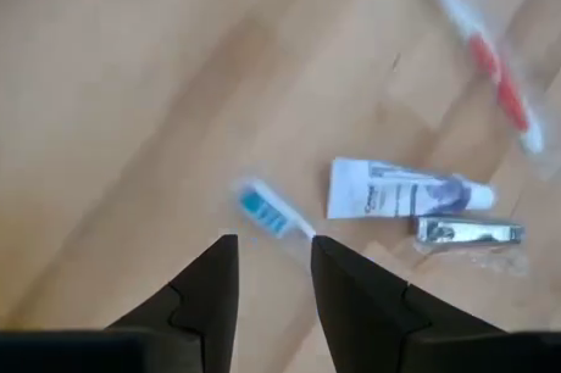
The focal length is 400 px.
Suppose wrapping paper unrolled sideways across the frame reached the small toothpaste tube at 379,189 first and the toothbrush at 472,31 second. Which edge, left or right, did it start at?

Left.

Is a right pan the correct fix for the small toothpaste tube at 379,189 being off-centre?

Yes.

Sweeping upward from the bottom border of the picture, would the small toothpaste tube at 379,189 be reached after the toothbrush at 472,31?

No.

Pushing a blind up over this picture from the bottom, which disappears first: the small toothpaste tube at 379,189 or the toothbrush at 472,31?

The small toothpaste tube.

